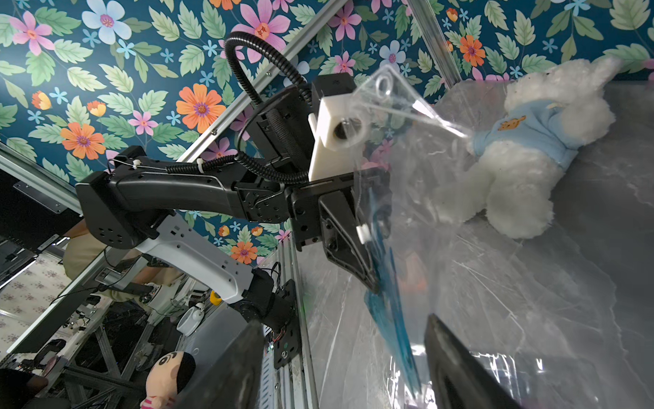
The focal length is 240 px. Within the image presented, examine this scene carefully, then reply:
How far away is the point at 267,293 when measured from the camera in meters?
0.542

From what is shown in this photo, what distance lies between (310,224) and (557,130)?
34.0cm

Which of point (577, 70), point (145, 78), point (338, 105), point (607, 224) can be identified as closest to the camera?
point (338, 105)

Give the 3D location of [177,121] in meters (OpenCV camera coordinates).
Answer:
(-0.403, -0.210, 0.658)

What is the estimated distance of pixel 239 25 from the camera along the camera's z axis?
59.4cm

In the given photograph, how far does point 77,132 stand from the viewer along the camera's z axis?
2.058ft

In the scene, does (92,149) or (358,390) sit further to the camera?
(92,149)

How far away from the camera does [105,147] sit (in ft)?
2.140

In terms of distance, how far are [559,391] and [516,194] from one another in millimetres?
192

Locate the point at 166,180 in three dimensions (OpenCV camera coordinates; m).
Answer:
(-0.204, -0.029, 0.313)

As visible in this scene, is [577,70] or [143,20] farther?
[143,20]

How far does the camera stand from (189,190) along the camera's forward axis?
30.7cm

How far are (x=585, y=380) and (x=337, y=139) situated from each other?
32.6 centimetres

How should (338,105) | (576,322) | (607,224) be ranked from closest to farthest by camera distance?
(338,105)
(576,322)
(607,224)

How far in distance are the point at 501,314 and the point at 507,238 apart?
10.8 cm

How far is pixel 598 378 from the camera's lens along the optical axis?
0.729 ft

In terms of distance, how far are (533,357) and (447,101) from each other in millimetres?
638

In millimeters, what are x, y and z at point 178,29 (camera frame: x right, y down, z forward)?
(-356, -391, 576)

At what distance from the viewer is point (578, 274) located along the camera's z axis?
0.274 m

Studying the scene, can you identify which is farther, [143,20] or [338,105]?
[143,20]

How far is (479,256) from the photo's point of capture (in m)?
0.368

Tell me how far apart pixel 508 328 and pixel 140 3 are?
2.948 ft

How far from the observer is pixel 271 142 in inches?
9.09
